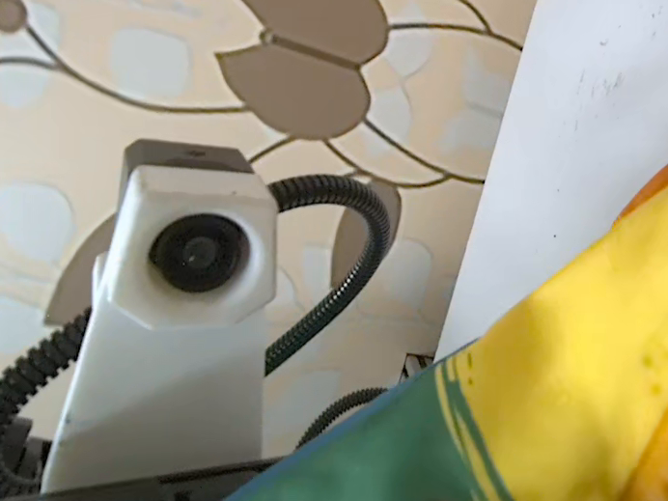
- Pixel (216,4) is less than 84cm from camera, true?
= Yep.
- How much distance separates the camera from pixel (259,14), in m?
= 0.616
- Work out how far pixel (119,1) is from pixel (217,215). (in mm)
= 499
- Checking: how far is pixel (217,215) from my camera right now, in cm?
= 17.3
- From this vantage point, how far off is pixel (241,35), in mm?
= 620
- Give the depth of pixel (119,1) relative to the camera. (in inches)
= 24.0
